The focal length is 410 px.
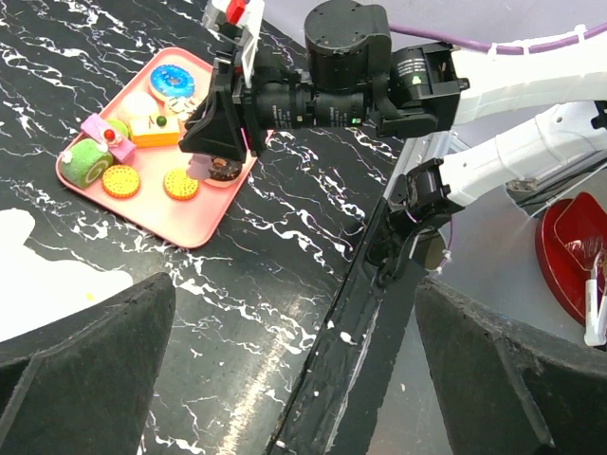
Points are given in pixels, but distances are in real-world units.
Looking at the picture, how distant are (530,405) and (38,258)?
531 millimetres

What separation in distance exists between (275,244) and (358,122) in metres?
0.257

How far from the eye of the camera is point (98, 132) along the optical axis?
20.60 inches

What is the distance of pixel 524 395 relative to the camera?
0.253 feet

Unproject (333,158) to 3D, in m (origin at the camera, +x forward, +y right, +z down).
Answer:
(0.719, 0.052, -0.120)

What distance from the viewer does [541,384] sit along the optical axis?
2.84 inches

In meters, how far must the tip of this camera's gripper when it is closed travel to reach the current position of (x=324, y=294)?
0.463

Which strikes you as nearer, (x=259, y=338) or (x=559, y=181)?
(x=259, y=338)

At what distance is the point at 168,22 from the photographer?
70.3 centimetres

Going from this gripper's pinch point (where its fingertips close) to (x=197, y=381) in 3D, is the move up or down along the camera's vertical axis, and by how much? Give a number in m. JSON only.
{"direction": "down", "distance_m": 0.167}

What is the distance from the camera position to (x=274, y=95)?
39.3 centimetres

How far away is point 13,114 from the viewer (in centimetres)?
53.8

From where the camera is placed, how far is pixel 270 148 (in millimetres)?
676

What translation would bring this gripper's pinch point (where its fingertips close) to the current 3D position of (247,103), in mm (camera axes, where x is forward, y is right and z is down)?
(238, -49, -136)

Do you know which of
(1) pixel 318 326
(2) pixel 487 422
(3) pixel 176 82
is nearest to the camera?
(2) pixel 487 422

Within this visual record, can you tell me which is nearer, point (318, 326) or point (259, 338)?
point (259, 338)

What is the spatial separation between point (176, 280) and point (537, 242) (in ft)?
2.298

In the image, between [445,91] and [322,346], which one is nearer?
[445,91]

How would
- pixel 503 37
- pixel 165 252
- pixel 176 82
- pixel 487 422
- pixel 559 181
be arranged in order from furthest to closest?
pixel 559 181
pixel 503 37
pixel 176 82
pixel 165 252
pixel 487 422

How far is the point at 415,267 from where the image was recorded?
69.1 cm

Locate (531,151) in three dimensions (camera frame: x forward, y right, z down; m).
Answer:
(0.496, 0.276, -0.092)

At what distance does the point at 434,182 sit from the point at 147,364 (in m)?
0.526

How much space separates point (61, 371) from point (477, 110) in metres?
0.403

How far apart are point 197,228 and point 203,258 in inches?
1.67

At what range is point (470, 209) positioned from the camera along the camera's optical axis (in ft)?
2.616

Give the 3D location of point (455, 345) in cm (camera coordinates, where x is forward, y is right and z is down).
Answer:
(11.1, 4.1, 3.2)

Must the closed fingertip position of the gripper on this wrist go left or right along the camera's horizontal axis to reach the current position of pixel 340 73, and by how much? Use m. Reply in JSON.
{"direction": "right", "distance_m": 0.036}
